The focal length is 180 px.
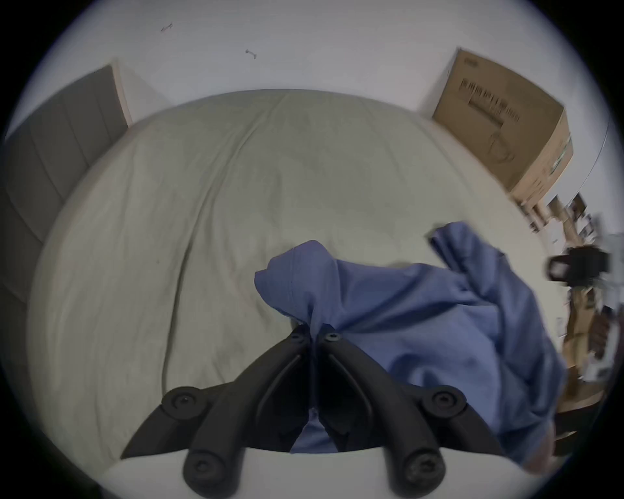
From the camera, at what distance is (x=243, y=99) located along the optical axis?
1.474 ft

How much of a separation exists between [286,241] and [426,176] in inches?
11.92

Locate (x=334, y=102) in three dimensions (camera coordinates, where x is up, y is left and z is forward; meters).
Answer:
(0.497, -0.075, 0.490)

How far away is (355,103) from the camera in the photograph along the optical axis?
534 mm

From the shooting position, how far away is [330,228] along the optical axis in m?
0.190

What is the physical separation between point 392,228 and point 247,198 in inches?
6.71

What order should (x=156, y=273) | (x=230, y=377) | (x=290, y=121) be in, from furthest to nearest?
(x=290, y=121), (x=156, y=273), (x=230, y=377)

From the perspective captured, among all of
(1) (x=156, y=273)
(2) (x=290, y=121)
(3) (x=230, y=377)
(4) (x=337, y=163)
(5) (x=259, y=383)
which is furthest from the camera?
(2) (x=290, y=121)

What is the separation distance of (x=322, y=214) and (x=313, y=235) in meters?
0.031

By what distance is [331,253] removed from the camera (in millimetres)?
174

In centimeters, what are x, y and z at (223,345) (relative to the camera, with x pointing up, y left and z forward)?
(-7.2, 6.8, 11.8)

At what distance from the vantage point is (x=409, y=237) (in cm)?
20.0

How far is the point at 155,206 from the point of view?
177mm

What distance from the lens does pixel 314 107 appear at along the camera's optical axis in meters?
0.428

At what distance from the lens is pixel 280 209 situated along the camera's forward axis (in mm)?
195

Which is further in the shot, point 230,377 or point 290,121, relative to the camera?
point 290,121

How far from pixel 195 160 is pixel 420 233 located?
347mm

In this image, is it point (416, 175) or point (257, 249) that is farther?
point (416, 175)

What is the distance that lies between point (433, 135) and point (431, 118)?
1.368 feet

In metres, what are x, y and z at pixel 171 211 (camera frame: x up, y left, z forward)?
(0.046, 0.168, 0.176)

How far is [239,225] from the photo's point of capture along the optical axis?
0.177 metres

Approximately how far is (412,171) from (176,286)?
390 millimetres

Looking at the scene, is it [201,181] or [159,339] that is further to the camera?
[201,181]
